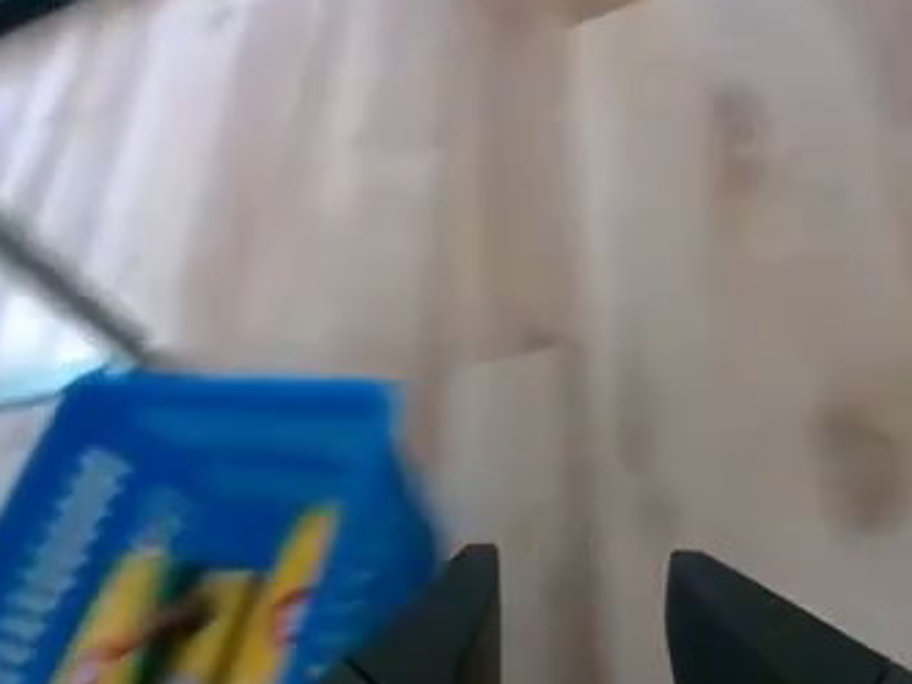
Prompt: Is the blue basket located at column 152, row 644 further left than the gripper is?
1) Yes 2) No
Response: 1

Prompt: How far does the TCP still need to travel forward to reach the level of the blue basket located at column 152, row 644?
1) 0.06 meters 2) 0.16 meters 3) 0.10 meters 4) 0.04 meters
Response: 3

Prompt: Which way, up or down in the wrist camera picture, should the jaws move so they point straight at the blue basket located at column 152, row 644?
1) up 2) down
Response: 2

